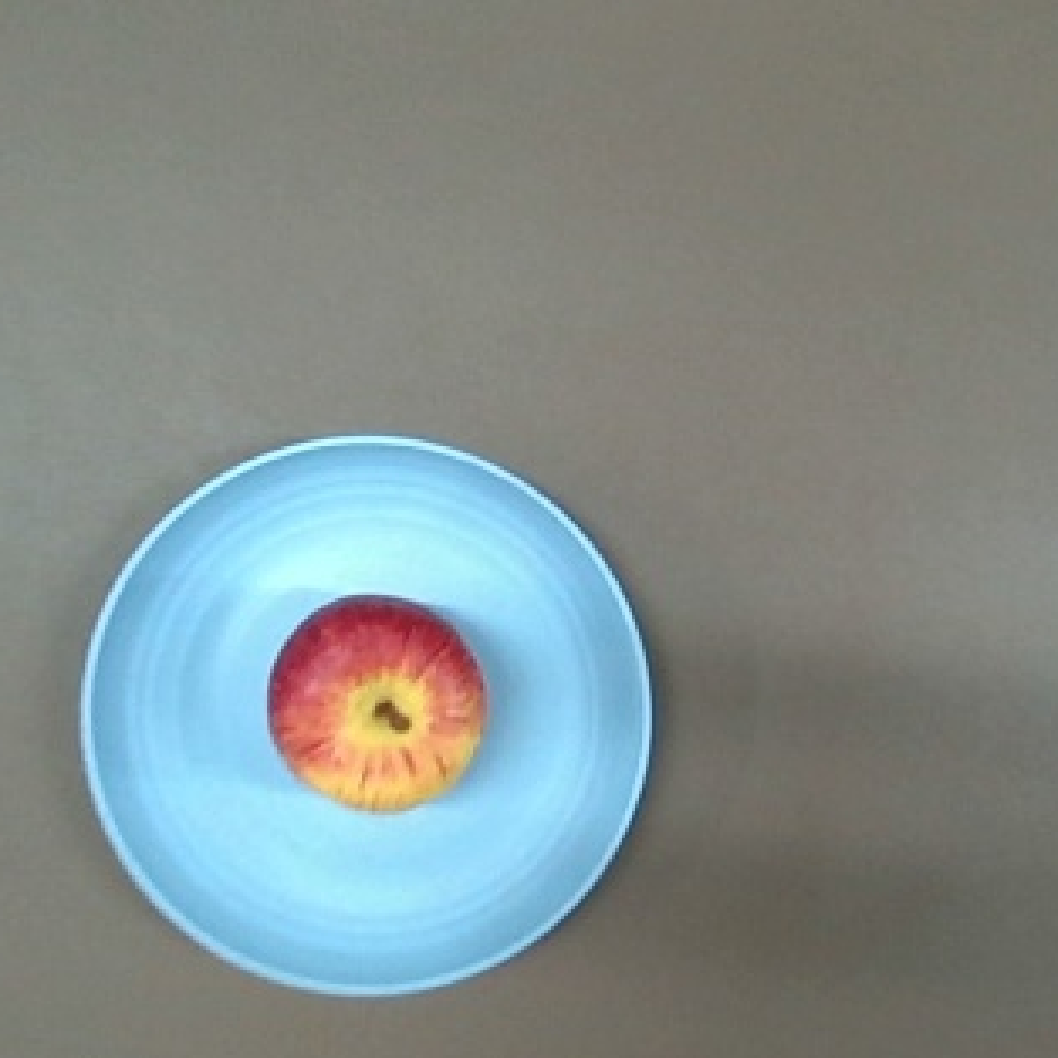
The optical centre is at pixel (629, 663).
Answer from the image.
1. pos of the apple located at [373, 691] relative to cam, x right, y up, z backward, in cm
(-8.2, -0.9, -42.0)
